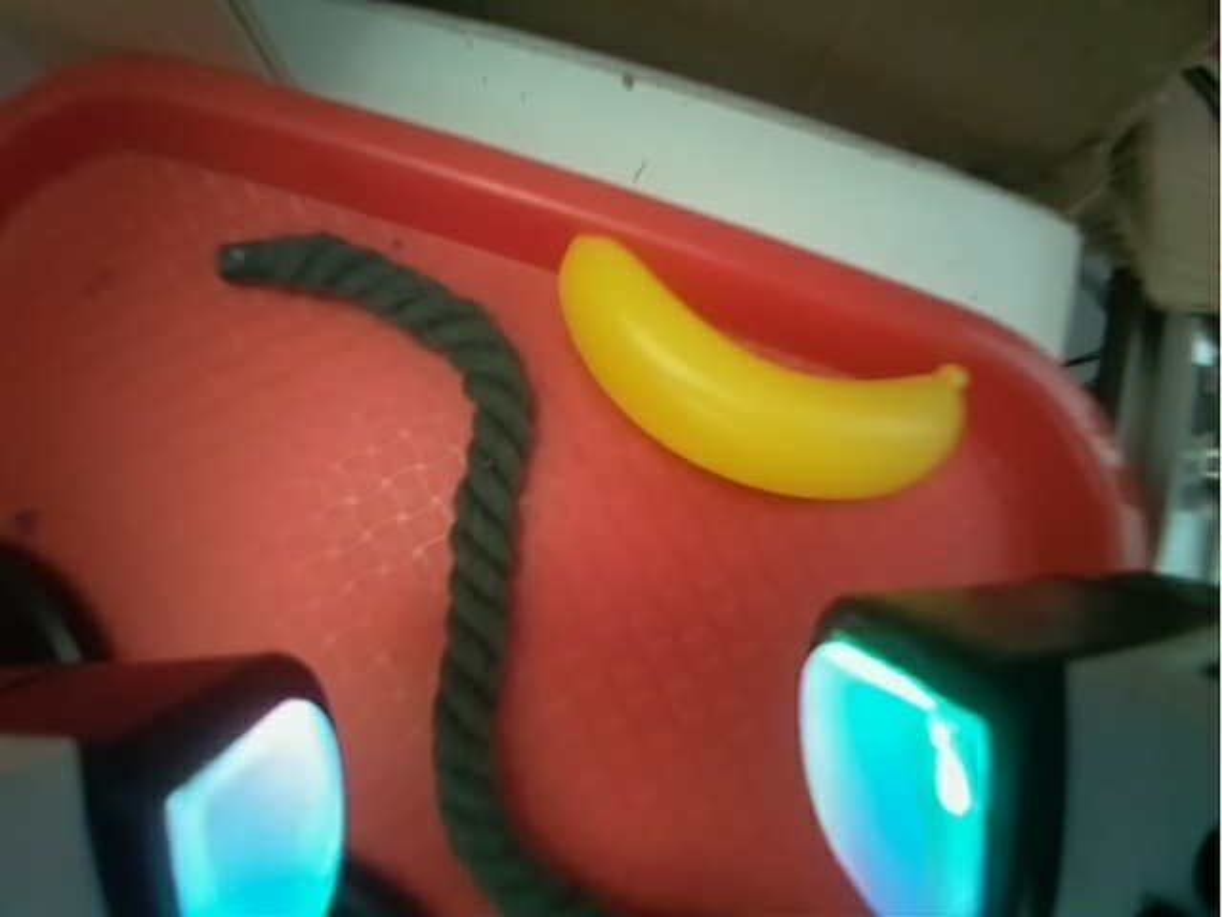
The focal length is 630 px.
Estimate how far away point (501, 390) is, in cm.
13.3
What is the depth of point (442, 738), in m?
0.12
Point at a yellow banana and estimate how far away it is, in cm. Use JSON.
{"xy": [774, 428], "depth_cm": 12.0}
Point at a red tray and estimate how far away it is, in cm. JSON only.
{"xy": [231, 459], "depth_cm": 13.8}
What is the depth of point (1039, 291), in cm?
15.3
